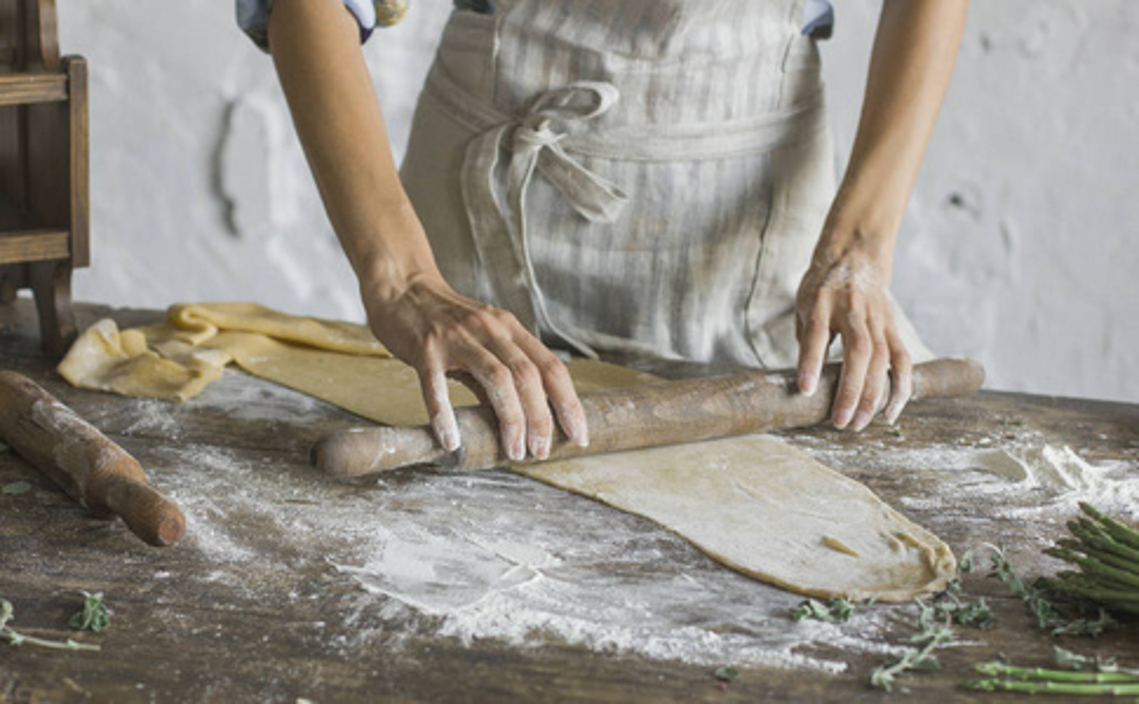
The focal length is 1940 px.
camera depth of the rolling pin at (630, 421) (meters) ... 1.23
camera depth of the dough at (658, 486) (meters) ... 1.19
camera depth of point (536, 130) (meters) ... 1.41
